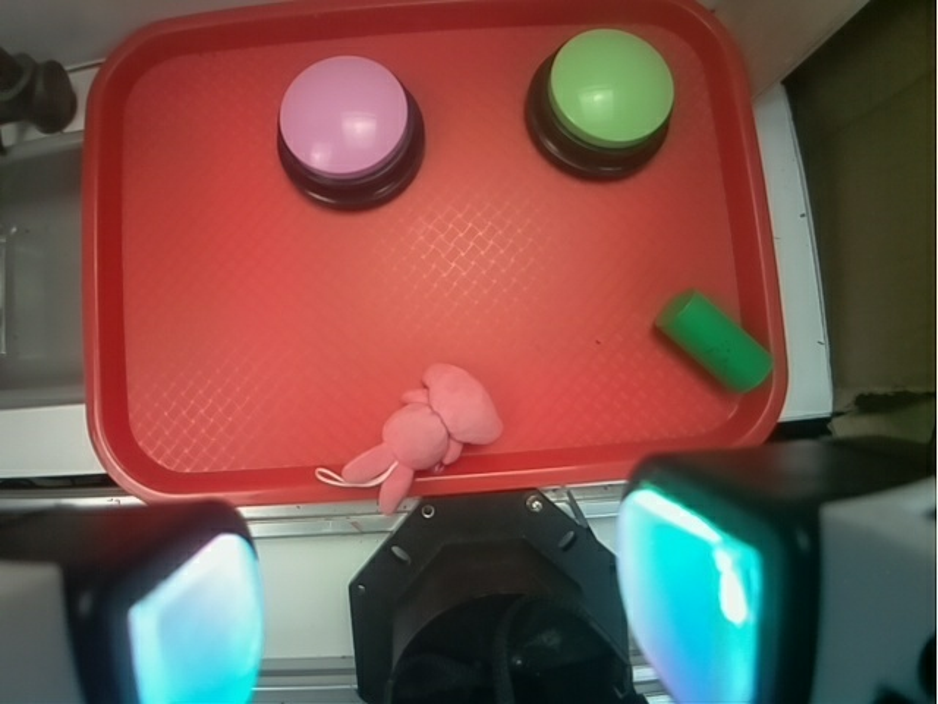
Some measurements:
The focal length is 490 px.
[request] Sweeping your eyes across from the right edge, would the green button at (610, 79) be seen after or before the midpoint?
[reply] before
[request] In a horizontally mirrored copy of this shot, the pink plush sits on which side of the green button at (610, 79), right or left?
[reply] right
